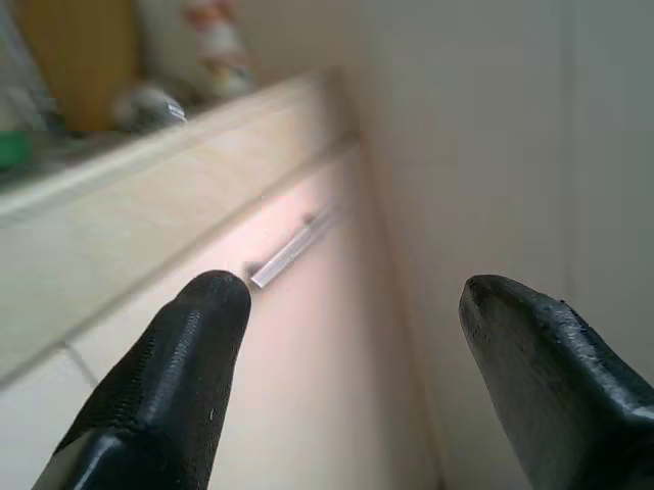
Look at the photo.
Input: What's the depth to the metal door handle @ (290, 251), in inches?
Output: 13.9
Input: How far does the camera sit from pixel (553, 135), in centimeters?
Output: 38.7
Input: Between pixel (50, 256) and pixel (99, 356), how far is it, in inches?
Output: 2.3
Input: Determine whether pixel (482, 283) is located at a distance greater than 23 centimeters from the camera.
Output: no
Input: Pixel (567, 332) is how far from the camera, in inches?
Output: 2.7
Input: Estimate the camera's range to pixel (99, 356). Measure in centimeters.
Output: 21.3
